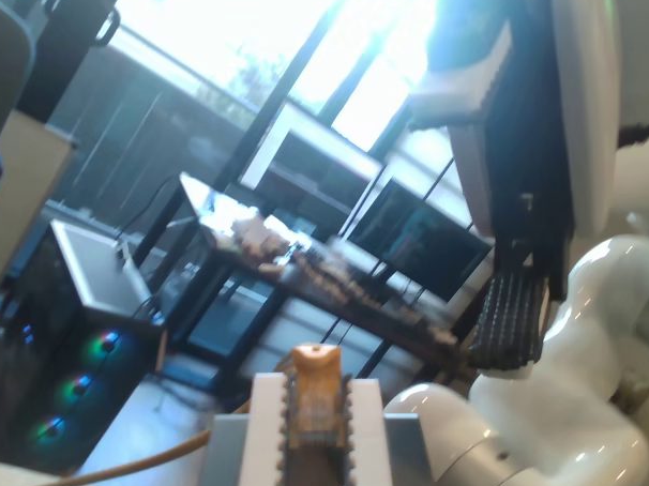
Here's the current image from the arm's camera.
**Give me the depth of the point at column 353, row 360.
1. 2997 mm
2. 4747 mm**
1

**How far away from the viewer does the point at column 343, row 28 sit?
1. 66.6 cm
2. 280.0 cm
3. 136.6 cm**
2

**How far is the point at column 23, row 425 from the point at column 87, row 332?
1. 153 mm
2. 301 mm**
2

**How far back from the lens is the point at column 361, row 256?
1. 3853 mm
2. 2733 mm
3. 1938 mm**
2

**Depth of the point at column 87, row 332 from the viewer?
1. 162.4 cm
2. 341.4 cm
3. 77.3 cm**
1

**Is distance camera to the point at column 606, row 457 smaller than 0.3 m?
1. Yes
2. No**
2

